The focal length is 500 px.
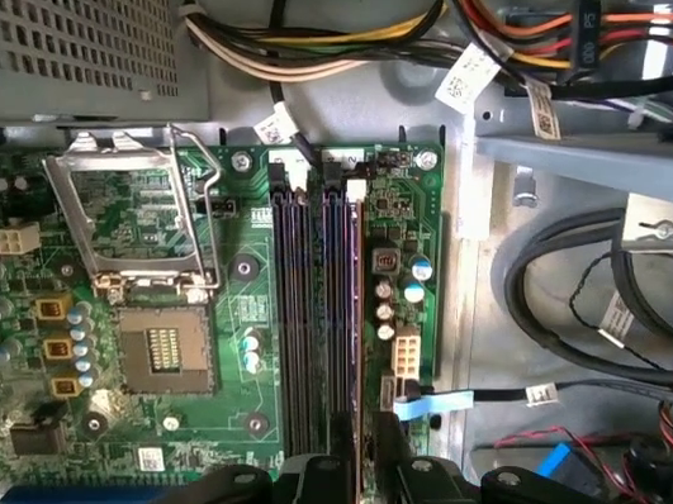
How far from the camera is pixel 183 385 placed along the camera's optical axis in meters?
0.219

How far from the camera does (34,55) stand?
0.271 ft

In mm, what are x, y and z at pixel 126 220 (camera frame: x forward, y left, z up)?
(203, 86, 13)

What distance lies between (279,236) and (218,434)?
0.101 m

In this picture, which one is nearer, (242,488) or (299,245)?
(242,488)

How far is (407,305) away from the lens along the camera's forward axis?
21.3 cm

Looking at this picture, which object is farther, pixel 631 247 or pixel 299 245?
pixel 299 245

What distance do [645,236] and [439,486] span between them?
11.4 centimetres

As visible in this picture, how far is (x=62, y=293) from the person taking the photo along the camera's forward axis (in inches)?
8.21

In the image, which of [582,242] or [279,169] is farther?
[582,242]

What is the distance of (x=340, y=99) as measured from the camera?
0.658ft

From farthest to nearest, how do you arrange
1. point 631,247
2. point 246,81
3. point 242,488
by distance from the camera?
point 246,81
point 631,247
point 242,488

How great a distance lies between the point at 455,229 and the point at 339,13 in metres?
0.098

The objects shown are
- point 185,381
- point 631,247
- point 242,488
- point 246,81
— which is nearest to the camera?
point 242,488

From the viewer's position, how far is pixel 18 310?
0.212 m

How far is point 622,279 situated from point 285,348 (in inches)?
5.42

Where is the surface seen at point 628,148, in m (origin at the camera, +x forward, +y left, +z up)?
(0.103, -0.060, 0.021)

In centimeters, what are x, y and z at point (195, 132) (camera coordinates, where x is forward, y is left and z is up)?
(20.3, 5.7, 4.8)

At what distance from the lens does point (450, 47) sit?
0.612ft

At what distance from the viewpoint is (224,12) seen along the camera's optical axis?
192mm

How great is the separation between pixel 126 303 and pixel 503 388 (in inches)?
7.00

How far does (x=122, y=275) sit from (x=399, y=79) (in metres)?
0.136

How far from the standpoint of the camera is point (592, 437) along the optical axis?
244 millimetres
